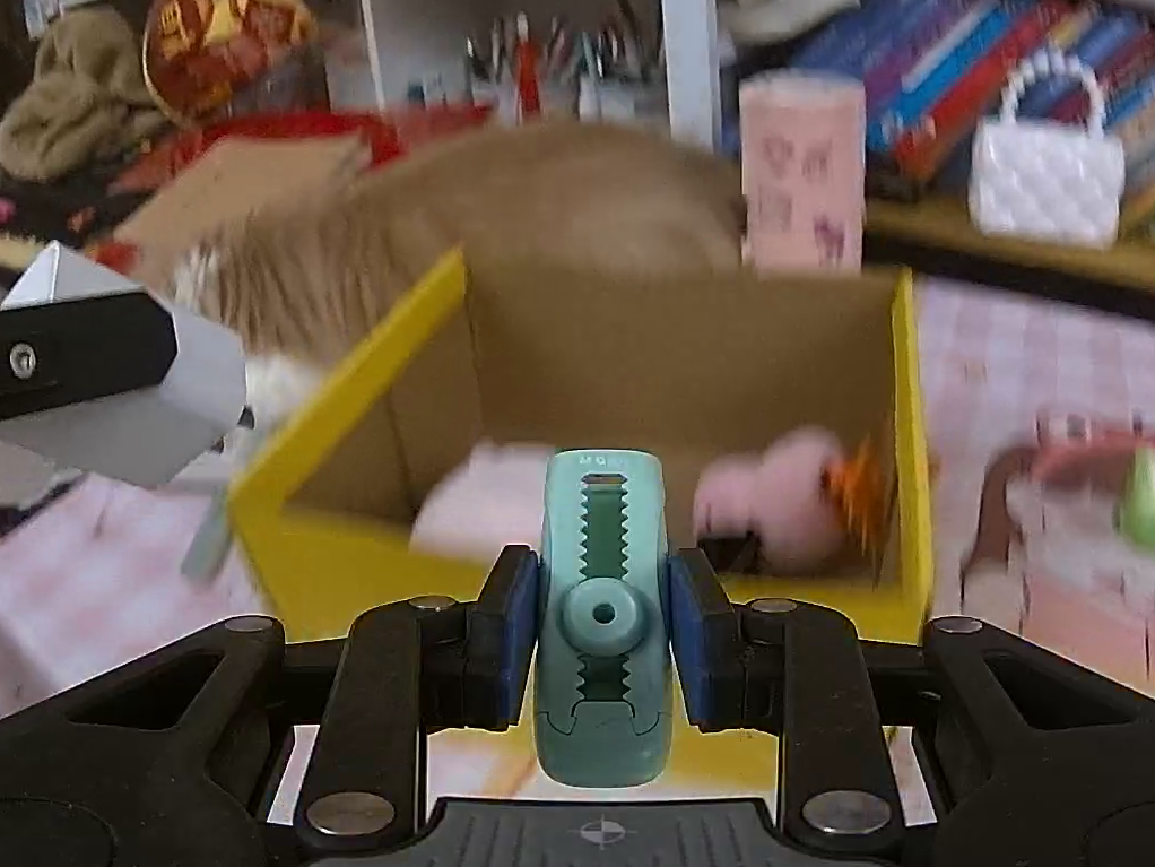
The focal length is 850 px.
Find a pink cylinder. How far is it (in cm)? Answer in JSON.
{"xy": [804, 171], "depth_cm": 53.8}
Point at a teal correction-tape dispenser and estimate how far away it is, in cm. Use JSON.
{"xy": [602, 623], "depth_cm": 11.9}
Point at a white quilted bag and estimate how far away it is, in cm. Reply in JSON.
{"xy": [1047, 182], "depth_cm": 57.2}
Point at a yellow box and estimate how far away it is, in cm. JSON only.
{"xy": [911, 431], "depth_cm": 28.9}
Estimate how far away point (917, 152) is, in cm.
66.9
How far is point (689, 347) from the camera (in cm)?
43.6
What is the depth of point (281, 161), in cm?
81.8
